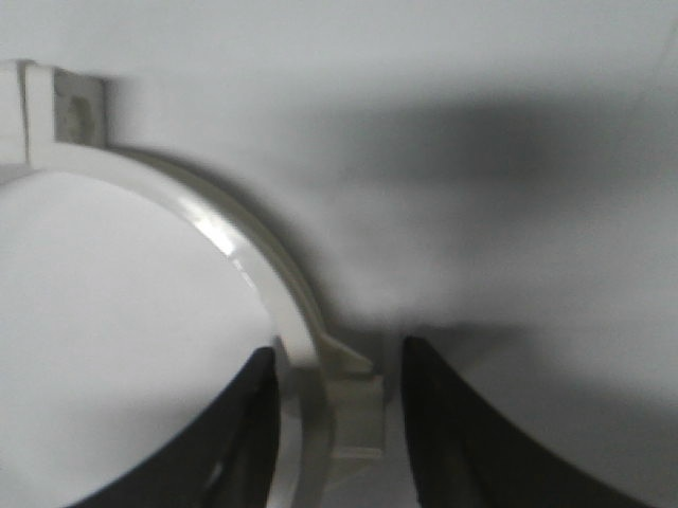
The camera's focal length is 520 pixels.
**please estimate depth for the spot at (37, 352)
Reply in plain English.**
Maybe 0.129 m.

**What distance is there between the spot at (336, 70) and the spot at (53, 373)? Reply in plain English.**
I'd say 0.100 m.

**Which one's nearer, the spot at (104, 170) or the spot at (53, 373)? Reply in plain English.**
Closer: the spot at (104, 170)

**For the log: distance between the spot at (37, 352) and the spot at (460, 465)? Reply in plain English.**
I'd say 0.107 m.

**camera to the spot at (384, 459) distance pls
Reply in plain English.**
Around 0.125 m.

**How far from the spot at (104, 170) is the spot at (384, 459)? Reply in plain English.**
0.090 m or so.

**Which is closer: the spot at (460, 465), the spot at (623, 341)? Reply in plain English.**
The spot at (460, 465) is closer.

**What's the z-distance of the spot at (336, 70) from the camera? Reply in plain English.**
Roughly 0.117 m.

